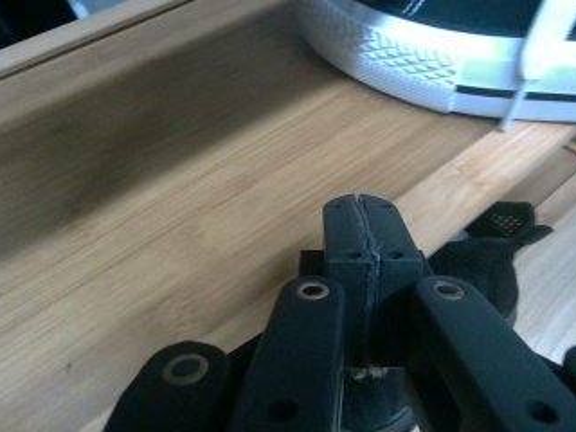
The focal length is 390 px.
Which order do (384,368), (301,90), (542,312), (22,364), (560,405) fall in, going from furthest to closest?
(542,312)
(301,90)
(22,364)
(384,368)
(560,405)

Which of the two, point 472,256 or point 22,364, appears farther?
point 472,256

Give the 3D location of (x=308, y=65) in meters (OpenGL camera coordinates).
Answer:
(0.010, 0.072, -0.188)

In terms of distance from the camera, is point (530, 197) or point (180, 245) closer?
point (180, 245)

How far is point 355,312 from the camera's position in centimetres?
7.8

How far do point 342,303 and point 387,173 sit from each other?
87 millimetres

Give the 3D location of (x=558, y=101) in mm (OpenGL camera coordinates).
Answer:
(100, 42, -135)

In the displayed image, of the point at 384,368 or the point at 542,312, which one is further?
the point at 542,312

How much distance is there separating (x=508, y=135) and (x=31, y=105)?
0.704ft

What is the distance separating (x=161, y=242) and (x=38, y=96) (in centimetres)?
11.8

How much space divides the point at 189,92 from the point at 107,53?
0.207ft

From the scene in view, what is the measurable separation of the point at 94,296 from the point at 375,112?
0.126 meters

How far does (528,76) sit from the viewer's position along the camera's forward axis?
132 millimetres

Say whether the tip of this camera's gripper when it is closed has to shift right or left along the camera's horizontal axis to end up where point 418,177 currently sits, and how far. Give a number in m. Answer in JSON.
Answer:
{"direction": "right", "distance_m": 0.029}

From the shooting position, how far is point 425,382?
0.225ft

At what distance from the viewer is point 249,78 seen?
7.40 inches

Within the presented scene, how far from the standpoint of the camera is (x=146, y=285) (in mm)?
132

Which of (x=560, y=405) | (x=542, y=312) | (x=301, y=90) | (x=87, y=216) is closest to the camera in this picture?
(x=560, y=405)

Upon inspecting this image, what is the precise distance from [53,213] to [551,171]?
39.5 centimetres

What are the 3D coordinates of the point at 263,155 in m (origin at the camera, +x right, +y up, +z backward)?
(-0.009, 0.024, -0.158)

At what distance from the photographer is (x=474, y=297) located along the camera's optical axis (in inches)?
2.64

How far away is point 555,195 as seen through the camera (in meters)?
0.336

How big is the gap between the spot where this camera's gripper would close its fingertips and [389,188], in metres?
0.038

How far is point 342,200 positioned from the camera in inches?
3.97

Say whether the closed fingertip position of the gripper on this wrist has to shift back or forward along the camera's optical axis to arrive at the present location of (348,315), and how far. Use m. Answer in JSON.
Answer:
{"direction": "back", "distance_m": 0.034}

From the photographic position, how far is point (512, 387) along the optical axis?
0.048 m

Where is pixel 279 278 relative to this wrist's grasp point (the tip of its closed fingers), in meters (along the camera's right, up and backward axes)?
(-0.022, -0.012, -0.014)
